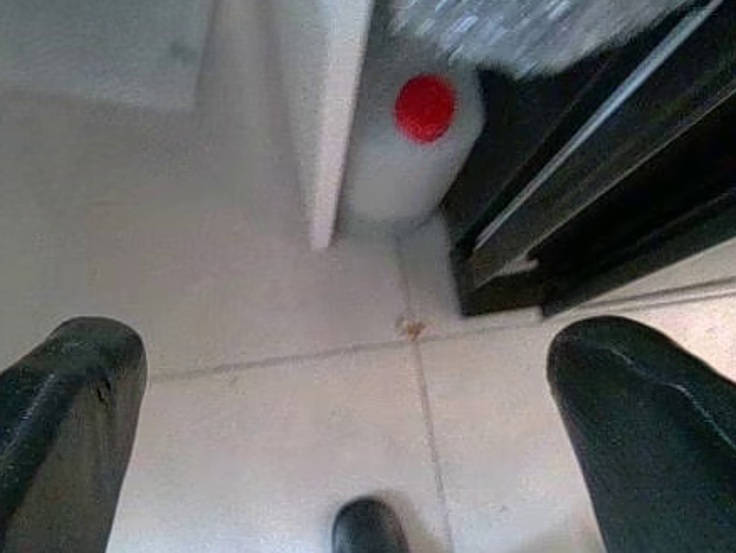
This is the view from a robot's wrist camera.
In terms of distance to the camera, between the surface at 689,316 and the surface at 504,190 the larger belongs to the surface at 689,316.
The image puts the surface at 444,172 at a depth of 54.6 centimeters.
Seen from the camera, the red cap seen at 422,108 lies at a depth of 48.4 centimeters.
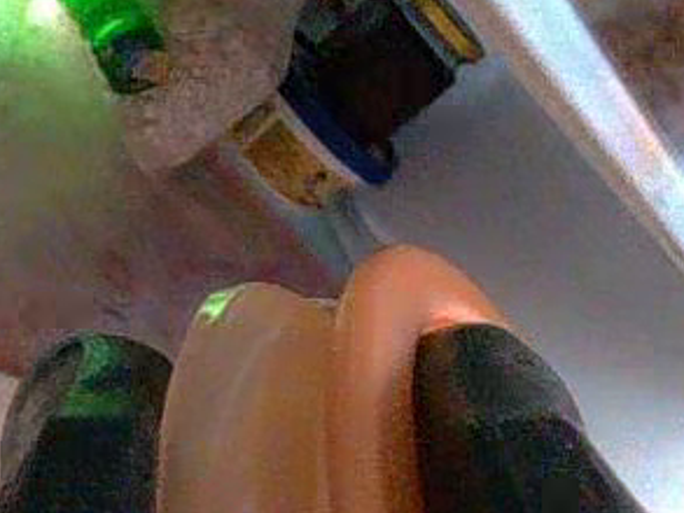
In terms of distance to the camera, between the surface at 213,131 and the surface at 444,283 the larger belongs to the surface at 213,131.
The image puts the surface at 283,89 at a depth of 48.9 centimeters.
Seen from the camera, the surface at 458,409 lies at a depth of 7.9 centimeters.
